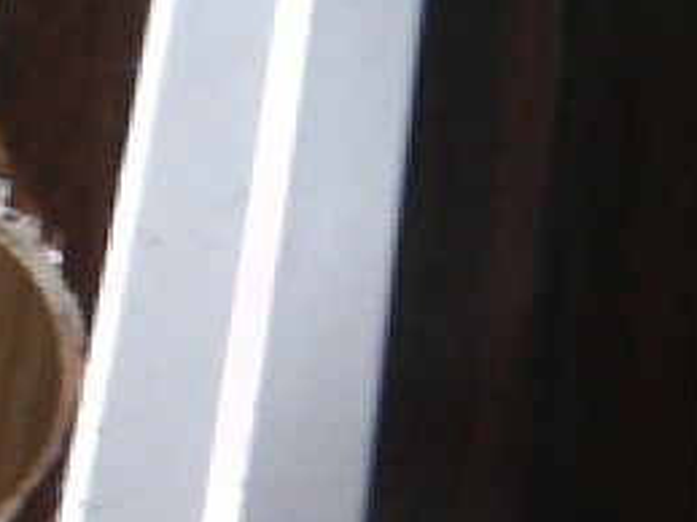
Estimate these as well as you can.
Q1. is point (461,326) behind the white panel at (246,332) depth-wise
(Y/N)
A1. Y

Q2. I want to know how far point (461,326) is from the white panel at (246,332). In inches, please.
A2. 2 in

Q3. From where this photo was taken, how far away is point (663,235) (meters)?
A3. 0.32 m

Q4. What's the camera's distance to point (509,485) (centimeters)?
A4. 17 cm

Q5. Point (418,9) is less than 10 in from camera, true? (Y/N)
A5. Y

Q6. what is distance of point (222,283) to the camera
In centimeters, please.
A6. 16 cm

